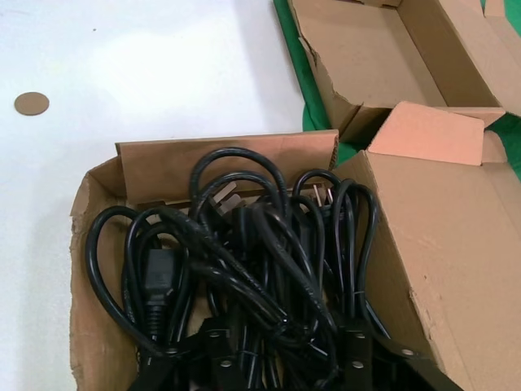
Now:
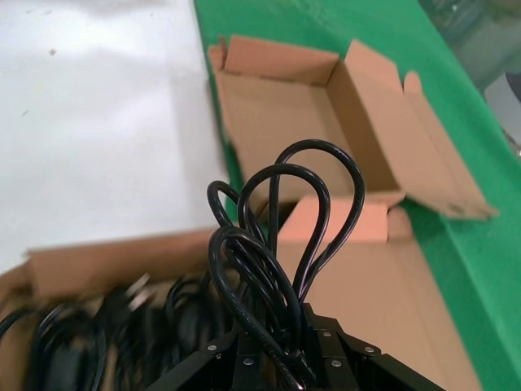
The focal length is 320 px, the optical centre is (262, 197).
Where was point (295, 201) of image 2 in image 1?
[389, 107]
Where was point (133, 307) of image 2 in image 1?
[221, 213]
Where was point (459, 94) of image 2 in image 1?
out of view
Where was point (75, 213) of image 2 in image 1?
[151, 126]
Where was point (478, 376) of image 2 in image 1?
out of view
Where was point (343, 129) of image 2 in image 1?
[420, 52]
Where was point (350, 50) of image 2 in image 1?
out of view
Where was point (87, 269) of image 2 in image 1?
[175, 169]
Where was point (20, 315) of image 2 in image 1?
[112, 213]
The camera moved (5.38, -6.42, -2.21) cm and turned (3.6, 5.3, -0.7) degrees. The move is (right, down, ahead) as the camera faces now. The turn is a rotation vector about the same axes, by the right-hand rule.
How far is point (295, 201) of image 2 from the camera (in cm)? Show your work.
Match in image 1: (389, 107)
Lens distortion: small
With the camera's turn undone = (389, 107) rotated by (-3.6, -5.3, 0.7) degrees = (355, 132)
Shift in y = 132 - 201 = -69 px
Pixels from centre = 132 - 197 = -65 px
Depth = (focal length * move down - pixels from centre * move ahead) / shift = (320 * (-6.42) - (-65) * (-2.21)) / (-69) = (-2054.4 - 143.65) / (-69) = -2198.05 / (-69) = 31.9 cm
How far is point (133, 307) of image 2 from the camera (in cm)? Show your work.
Match in image 1: (221, 213)
Lens distortion: small
With the camera's turn undone = (221, 213) rotated by (-3.6, -5.3, 0.7) degrees = (190, 233)
Shift in y = 233 - 307 = -74 px
Pixels from centre = 233 - 197 = 36 px
Depth = (focal length * move down - pixels from centre * move ahead) / shift = (320 * (-6.42) - 36 * (-2.21)) / (-74) = (-2054.4 - (-79.56)) / (-74) = -1974.84 / (-74) = 26.7 cm
